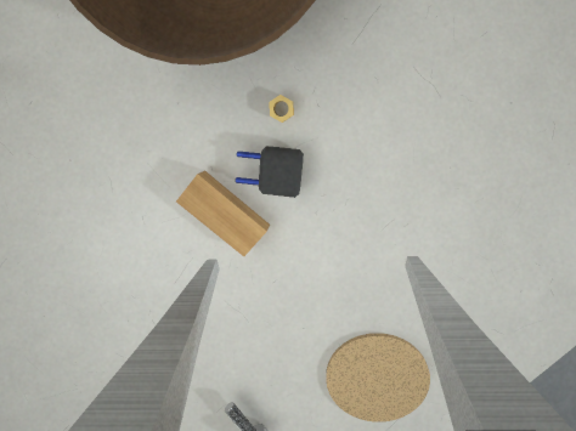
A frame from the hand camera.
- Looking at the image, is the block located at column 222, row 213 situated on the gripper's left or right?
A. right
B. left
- B. left
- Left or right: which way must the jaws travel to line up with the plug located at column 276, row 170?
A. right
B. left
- B. left
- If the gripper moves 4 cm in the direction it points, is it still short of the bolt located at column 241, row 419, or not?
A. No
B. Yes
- A. No
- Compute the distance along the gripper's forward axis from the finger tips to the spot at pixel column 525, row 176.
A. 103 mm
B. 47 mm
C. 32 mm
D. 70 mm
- A. 103 mm
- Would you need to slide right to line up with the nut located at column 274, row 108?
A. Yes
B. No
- B. No
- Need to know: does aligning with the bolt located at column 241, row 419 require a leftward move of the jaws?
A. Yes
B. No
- A. Yes
